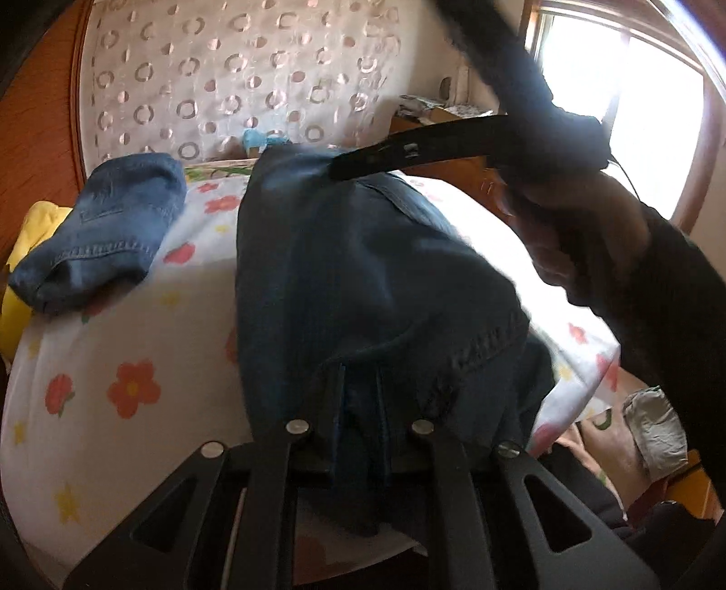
**Question:** Check whether the point at (x=173, y=206) lies at a greater depth than the point at (x=554, y=160). Answer yes or no.
**Answer:** yes

**Question:** I'm trying to tell which is farther from the camera, the point at (x=469, y=105) or the point at (x=277, y=340).
**Answer:** the point at (x=469, y=105)

**Question:** Is the point at (x=308, y=317) or the point at (x=372, y=65) the nearer one?
**Answer:** the point at (x=308, y=317)

**Question:** What's the 3D distance the point at (x=308, y=317) to the point at (x=257, y=92)?
**Answer:** approx. 204 centimetres

**Question:** what depth is the point at (x=257, y=92) at
**Answer:** approx. 141 centimetres

